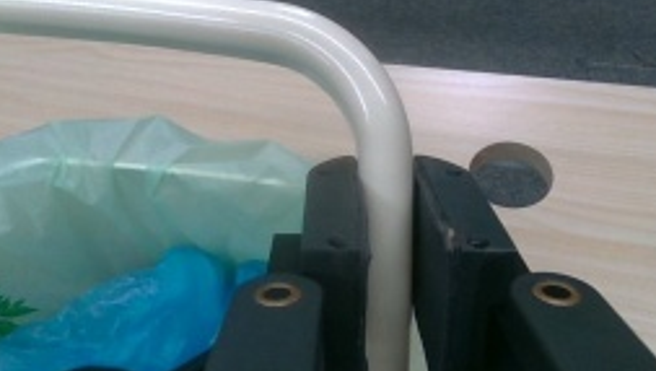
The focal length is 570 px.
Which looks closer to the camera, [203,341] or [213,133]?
[203,341]

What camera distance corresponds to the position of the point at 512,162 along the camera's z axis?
1.167ft

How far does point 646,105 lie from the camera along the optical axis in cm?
35.6

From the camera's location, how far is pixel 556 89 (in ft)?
1.22

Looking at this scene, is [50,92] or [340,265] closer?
[340,265]

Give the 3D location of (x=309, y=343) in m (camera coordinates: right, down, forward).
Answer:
(-0.002, 0.017, 0.063)

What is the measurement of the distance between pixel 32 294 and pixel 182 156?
0.250 feet

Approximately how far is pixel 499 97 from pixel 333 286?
32.9cm

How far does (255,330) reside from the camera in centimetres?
6.5

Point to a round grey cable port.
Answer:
(509, 172)

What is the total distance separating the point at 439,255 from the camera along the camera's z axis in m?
0.08

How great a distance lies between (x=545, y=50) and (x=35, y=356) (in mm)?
1275

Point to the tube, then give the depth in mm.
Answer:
[385, 206], 93 mm

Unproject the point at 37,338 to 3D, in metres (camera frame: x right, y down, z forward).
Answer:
(-0.098, 0.051, 0.191)

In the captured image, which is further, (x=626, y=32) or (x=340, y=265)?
(x=626, y=32)

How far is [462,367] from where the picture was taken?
81 millimetres

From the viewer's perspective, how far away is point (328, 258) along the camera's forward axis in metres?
0.08

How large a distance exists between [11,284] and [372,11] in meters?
1.32

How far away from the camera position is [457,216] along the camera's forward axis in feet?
0.28
